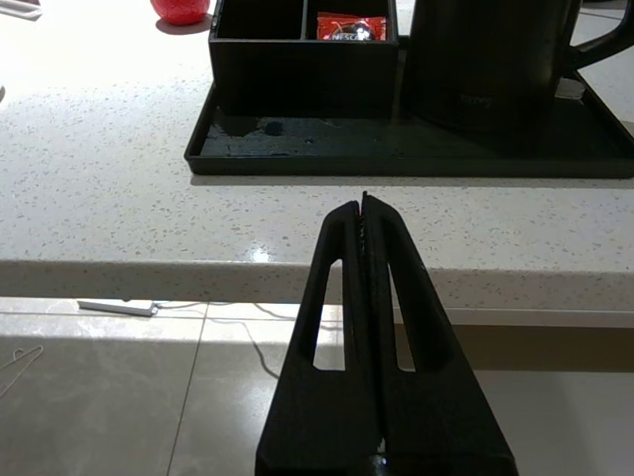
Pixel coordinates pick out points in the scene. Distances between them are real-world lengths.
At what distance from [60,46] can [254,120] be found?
0.27 meters

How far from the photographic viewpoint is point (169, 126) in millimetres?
424

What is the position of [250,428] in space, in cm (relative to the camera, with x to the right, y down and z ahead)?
(-16.0, 45.8, 118.1)

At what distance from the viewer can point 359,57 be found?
0.41 metres

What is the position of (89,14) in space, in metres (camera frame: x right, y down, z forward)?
(-0.276, -0.272, 0.592)

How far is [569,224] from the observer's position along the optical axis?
33.7 centimetres

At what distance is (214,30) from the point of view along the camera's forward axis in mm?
411

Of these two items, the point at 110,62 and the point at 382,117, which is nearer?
the point at 382,117

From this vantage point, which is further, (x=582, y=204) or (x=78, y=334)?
(x=78, y=334)

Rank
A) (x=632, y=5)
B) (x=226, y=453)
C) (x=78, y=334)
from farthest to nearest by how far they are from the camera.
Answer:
(x=78, y=334), (x=226, y=453), (x=632, y=5)

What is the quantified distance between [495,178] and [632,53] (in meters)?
0.33

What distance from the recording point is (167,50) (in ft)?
1.72

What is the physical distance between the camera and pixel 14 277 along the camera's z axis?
317mm

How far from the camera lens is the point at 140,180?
14.61 inches

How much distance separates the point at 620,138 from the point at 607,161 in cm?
4.5

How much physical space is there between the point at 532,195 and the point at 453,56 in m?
0.13

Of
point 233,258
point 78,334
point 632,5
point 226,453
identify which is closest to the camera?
point 233,258

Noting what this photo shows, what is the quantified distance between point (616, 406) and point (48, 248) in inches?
29.56

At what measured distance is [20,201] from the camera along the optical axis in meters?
0.35

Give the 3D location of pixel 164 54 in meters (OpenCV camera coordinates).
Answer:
(-0.162, -0.195, 0.519)

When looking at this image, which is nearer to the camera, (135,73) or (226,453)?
(135,73)

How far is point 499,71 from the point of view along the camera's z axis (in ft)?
1.25

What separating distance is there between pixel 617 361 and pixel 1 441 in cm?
133.5
